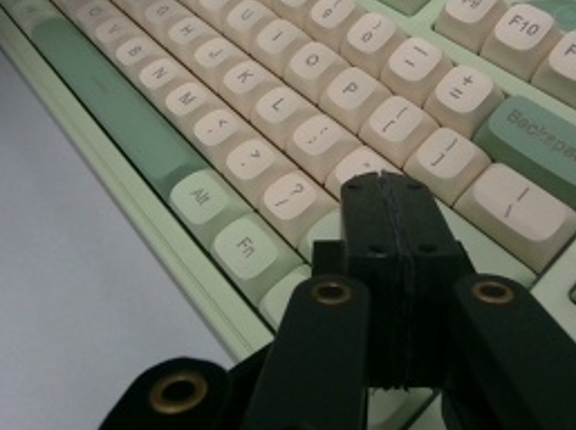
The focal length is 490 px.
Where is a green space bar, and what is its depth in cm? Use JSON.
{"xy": [162, 153], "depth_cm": 15.7}
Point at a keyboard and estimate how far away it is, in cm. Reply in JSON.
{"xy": [261, 54], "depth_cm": 17.2}
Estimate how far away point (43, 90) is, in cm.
19.4
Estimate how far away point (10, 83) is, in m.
0.234
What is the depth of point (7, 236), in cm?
18.6
